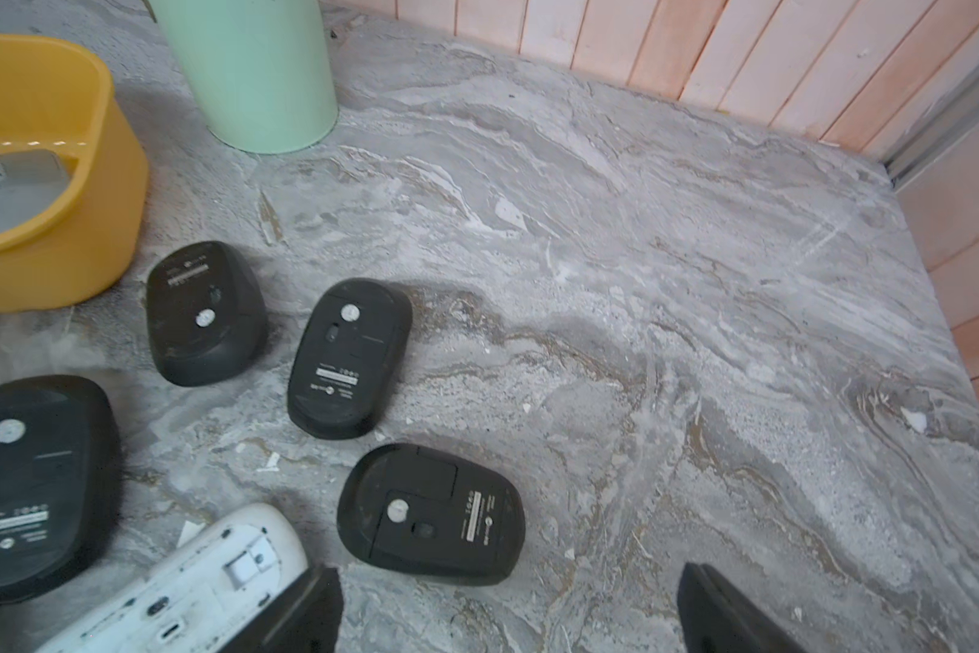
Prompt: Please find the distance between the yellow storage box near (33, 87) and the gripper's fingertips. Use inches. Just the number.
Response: 16.5

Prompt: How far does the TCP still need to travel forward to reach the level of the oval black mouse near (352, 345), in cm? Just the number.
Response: 15.6

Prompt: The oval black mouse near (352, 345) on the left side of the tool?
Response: yes

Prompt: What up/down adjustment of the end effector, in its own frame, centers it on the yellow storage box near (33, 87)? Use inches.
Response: 4.5 up

